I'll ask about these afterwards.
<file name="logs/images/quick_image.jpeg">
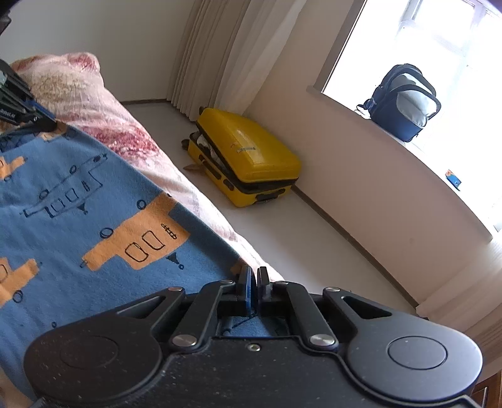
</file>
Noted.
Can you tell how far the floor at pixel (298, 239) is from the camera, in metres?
1.26 m
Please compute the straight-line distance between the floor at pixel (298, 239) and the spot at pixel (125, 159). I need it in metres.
1.13 m
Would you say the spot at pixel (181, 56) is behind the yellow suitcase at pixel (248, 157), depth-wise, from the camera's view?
yep
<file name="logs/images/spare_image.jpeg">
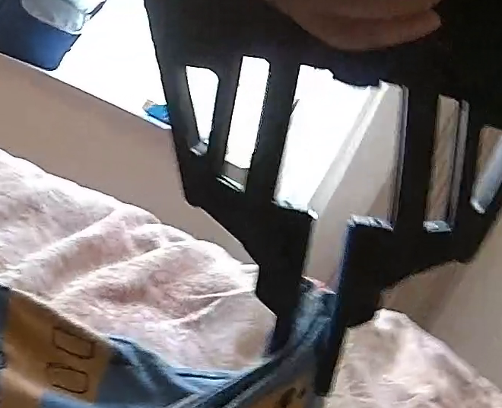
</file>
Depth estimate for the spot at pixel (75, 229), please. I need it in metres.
0.34 m
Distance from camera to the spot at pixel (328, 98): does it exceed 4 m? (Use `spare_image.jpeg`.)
nope
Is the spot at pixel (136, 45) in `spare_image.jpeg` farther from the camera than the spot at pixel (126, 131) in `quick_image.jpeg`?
yep
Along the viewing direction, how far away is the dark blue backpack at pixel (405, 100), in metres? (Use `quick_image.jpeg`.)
0.96 m
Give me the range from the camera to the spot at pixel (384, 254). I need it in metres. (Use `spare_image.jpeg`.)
0.17 m
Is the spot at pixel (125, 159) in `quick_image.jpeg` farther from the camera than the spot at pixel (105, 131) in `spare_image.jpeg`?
nope
